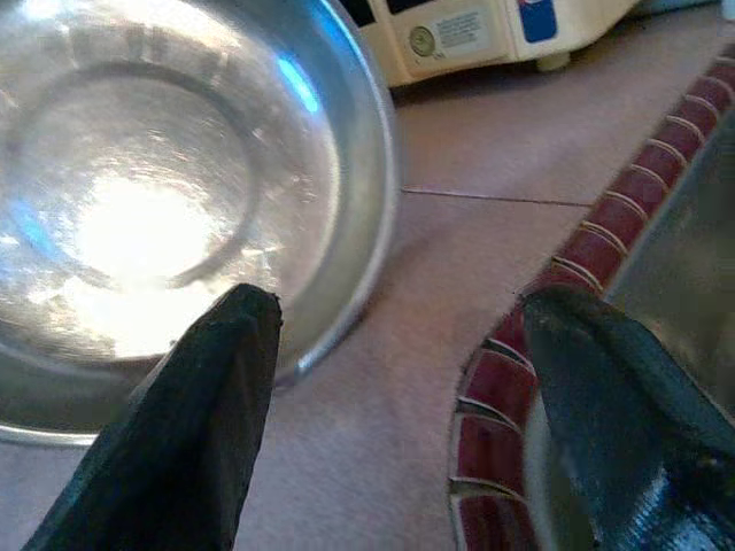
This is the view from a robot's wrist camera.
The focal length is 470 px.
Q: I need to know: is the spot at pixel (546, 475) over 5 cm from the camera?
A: Yes
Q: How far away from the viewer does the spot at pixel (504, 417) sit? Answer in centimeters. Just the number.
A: 11.8
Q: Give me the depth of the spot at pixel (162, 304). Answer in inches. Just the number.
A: 6.0
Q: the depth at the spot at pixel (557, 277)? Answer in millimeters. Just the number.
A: 146
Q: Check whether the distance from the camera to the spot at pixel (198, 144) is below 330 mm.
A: Yes
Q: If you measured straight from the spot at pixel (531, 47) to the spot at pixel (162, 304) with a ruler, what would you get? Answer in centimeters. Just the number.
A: 22.6
